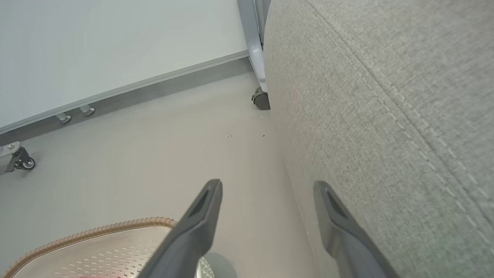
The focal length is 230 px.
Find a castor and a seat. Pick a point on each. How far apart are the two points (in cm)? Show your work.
Castor: at (261, 99), depth ≈ 60.1 cm
Seat: at (403, 117), depth ≈ 11.0 cm
Offset in the image plane ≈ 16.6 cm
Depth offset = 60.1 - 11.0 = 49.1 cm
Straight-line distance = √(offset in the image plane² + depth offset²) = √(16.6² + 49.1²) = 51.8 cm
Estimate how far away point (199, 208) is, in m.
0.092
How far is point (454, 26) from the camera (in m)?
0.113
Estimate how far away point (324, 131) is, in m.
0.159
